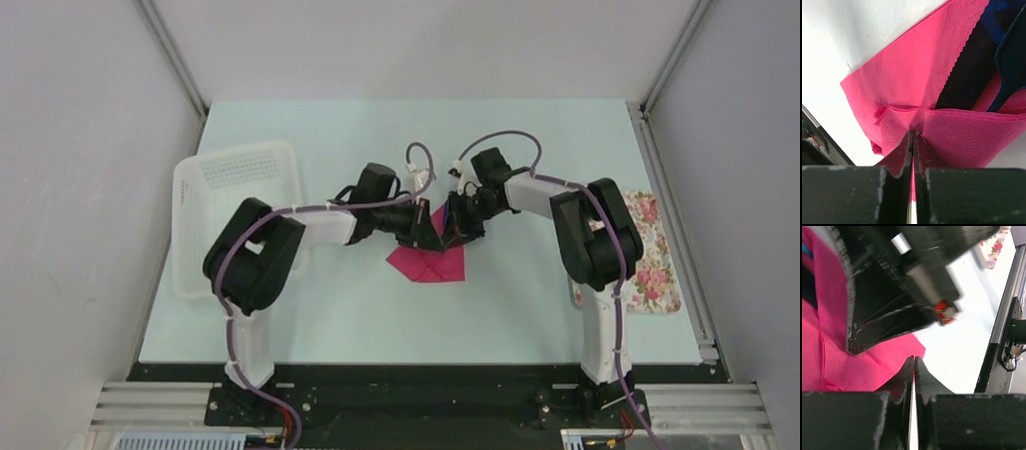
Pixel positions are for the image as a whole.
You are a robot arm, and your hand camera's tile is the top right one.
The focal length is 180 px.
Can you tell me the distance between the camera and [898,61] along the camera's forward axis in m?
0.126

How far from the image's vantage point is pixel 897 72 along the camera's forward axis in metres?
0.132

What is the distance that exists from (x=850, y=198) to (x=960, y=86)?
85mm

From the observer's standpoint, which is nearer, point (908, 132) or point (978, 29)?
point (978, 29)

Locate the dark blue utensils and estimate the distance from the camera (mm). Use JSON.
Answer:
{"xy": [1025, 51], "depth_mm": 72}

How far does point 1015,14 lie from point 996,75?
1.00 inches

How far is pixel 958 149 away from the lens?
114 millimetres

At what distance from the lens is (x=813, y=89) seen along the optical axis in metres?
0.302

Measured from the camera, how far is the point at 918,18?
99mm

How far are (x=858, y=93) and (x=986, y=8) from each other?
141 mm

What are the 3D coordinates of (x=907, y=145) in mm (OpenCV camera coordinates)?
(-4, 20, 107)

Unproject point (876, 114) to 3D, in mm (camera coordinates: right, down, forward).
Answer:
(-36, 2, 173)

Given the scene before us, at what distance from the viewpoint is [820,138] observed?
44.5 cm

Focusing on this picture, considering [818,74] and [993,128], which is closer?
[993,128]

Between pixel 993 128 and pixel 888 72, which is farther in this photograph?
pixel 888 72

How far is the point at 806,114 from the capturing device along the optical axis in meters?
0.451

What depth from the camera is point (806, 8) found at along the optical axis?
179 millimetres

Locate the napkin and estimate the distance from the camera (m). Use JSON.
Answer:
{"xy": [917, 74], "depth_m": 0.120}

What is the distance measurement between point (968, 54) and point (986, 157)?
0.058m
